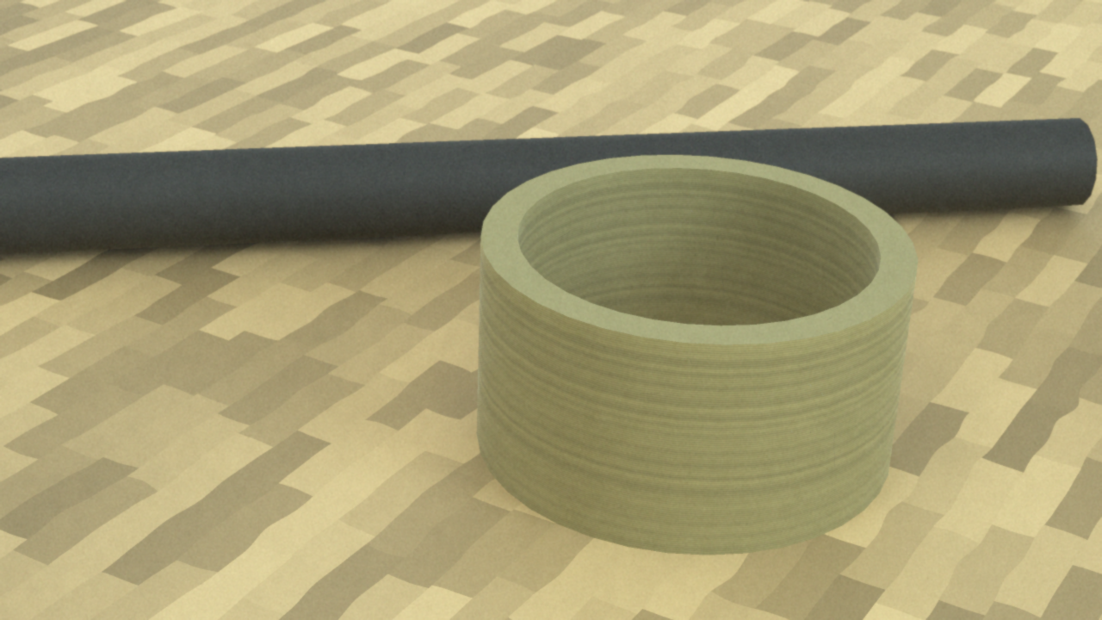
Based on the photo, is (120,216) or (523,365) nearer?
(523,365)

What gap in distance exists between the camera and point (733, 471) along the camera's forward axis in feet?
1.21

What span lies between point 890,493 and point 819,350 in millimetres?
54

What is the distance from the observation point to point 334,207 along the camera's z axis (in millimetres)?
483

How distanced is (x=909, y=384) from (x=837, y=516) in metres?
0.07

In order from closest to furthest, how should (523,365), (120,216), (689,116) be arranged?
(523,365)
(120,216)
(689,116)

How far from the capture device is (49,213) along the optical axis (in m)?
0.47

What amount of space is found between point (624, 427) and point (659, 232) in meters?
0.08

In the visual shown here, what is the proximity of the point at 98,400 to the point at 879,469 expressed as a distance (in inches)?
6.80

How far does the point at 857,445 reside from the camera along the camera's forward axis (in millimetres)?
380

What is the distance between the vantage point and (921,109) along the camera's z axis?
1.965ft

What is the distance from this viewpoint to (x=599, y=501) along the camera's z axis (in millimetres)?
376

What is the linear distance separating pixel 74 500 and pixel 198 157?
0.404ft

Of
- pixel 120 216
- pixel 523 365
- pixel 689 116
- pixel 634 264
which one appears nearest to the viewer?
pixel 523 365

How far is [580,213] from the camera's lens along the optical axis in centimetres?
42.4

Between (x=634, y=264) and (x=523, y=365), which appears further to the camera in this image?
(x=634, y=264)

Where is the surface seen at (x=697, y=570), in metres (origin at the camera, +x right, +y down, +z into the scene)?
(0.029, 0.051, 0.372)

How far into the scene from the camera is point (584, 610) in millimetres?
359

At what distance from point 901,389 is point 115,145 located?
24.6 centimetres

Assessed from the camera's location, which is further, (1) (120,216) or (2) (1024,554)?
(1) (120,216)

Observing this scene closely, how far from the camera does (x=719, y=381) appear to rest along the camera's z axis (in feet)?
1.18

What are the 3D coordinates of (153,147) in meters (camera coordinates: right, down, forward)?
(-0.116, -0.047, 0.550)

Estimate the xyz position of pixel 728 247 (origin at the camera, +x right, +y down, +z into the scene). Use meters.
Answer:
(0.041, -0.014, 0.436)
